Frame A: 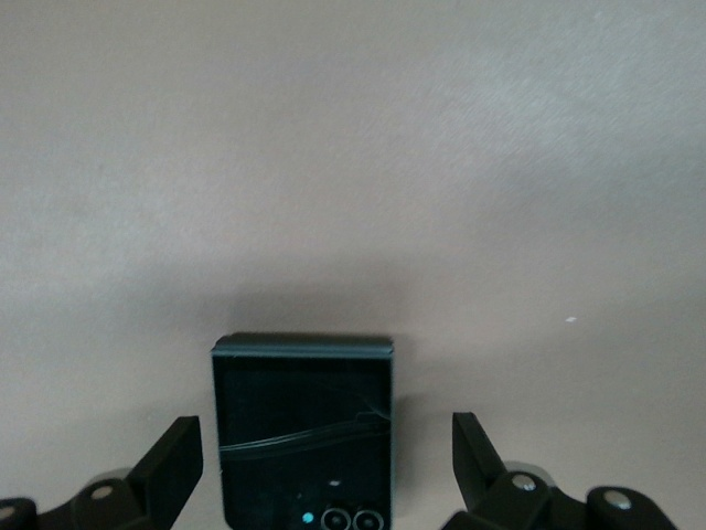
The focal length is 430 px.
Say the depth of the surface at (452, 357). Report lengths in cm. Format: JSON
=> {"estimate_cm": 17.4}
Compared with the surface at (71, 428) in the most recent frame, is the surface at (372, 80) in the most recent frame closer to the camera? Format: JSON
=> {"estimate": true}
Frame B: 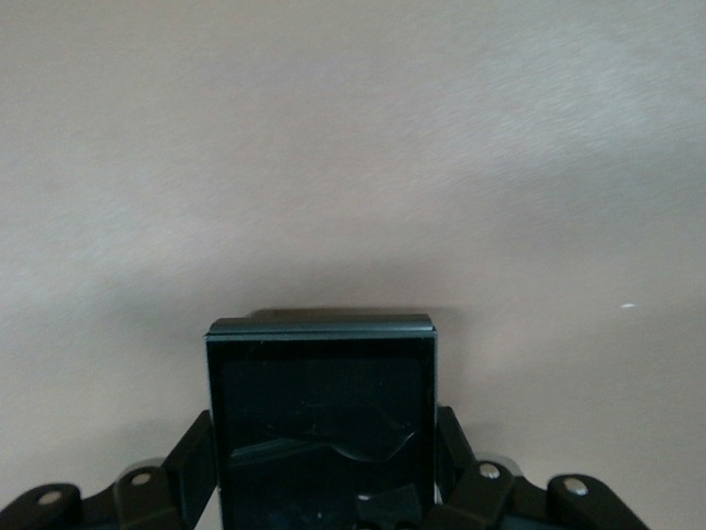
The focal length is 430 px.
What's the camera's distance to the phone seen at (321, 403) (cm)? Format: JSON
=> {"estimate_cm": 12.8}
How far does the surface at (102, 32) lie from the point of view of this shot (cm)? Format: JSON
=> {"estimate_cm": 14.4}
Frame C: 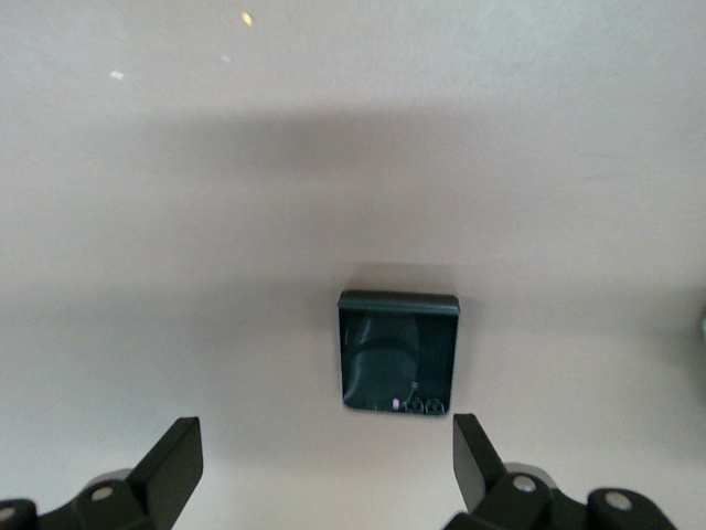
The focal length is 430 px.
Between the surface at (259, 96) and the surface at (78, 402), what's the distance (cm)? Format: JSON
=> {"estimate_cm": 28.1}
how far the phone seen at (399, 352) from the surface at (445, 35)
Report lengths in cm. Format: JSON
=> {"estimate_cm": 17.1}
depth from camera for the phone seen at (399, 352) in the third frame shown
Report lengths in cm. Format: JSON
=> {"estimate_cm": 25.7}
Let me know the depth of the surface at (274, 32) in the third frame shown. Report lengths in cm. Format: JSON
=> {"estimate_cm": 20.9}
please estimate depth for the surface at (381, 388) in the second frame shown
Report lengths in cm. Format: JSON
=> {"estimate_cm": 12.7}
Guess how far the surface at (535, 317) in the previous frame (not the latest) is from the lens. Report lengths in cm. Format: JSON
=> {"estimate_cm": 14.5}
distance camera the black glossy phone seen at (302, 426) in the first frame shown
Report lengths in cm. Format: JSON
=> {"estimate_cm": 16.5}
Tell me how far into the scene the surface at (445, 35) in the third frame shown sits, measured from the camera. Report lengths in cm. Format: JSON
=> {"estimate_cm": 19.9}
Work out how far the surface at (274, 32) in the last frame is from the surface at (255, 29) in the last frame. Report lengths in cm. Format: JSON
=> {"estimate_cm": 1.0}
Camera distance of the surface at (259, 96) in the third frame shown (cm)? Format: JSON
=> {"estimate_cm": 22.2}
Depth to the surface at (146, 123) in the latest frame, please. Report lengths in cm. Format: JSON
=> {"estimate_cm": 23.6}
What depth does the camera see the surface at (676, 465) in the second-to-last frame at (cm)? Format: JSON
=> {"estimate_cm": 14.8}
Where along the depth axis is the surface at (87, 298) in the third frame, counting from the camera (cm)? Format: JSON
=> {"estimate_cm": 29.1}
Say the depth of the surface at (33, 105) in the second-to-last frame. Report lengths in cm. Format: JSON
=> {"estimate_cm": 14.9}
